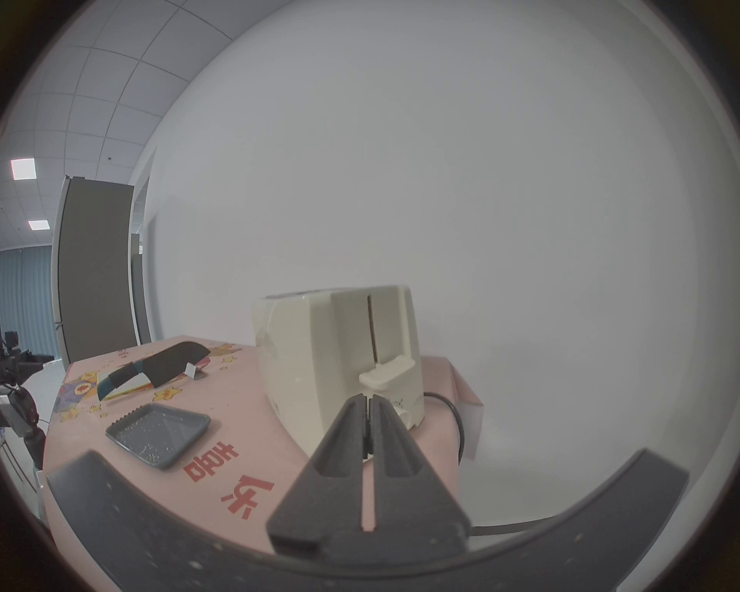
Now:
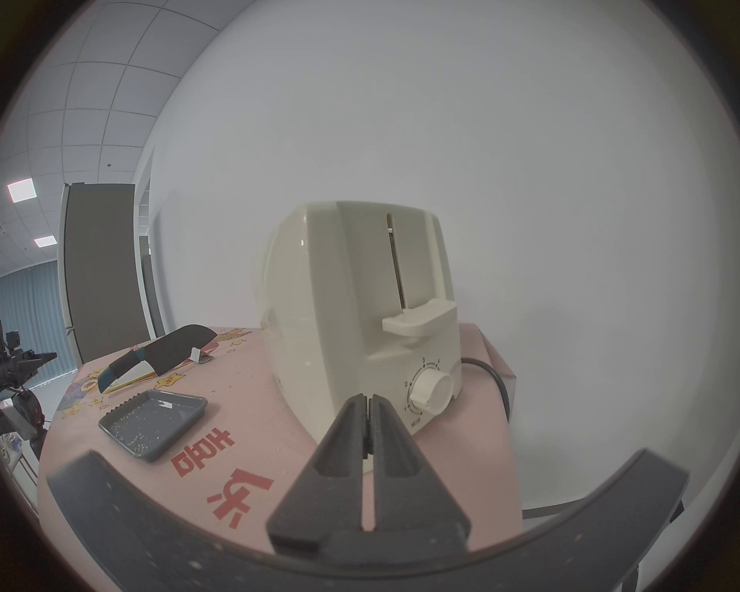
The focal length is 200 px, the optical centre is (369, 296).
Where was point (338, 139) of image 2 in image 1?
[335, 178]
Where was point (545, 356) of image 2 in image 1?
[509, 388]
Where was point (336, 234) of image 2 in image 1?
[330, 318]
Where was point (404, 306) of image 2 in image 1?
[376, 362]
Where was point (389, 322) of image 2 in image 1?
[364, 378]
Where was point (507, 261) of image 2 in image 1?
[477, 305]
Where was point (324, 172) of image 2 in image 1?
[320, 208]
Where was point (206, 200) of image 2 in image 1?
[204, 215]
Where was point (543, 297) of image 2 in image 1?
[508, 337]
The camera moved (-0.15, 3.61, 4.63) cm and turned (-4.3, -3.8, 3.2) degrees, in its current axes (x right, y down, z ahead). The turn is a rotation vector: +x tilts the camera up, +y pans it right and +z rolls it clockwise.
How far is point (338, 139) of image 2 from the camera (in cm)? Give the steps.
In image 1: (335, 178)
Lens distortion: too large to triangulate
Depth by eye ≈ 36.5 cm
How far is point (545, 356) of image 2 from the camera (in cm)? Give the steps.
In image 1: (509, 388)
Lens distortion: too large to triangulate
Depth by eye ≈ 28.2 cm
